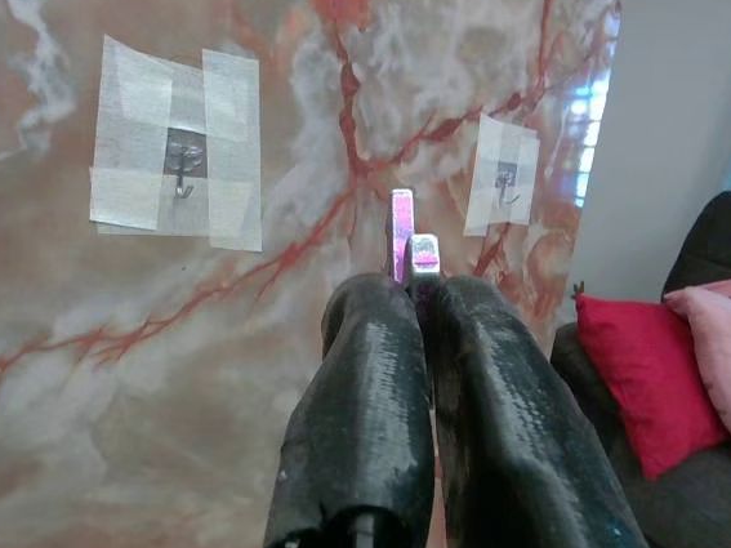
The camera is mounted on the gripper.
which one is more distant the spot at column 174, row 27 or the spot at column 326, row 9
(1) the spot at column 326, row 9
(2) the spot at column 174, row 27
1
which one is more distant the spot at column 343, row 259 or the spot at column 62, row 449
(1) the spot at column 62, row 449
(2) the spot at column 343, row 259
2
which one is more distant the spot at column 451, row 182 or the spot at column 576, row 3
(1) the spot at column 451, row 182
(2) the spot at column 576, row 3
2
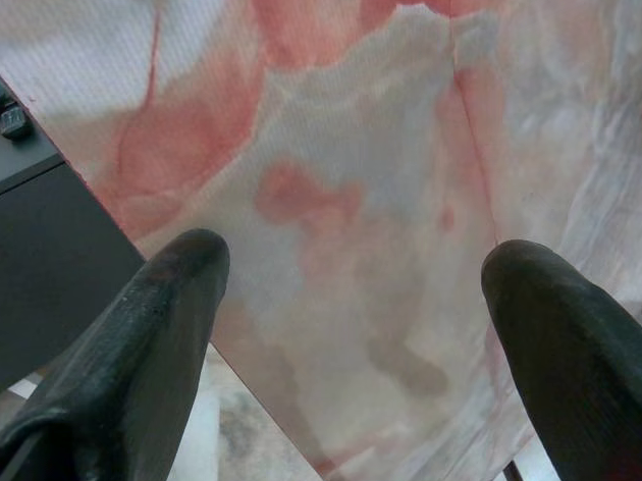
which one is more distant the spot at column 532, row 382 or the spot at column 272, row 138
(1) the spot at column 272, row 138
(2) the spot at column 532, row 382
1
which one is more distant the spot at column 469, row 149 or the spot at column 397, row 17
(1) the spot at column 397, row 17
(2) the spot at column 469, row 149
2
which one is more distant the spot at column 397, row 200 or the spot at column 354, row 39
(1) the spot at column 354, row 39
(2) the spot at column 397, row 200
2
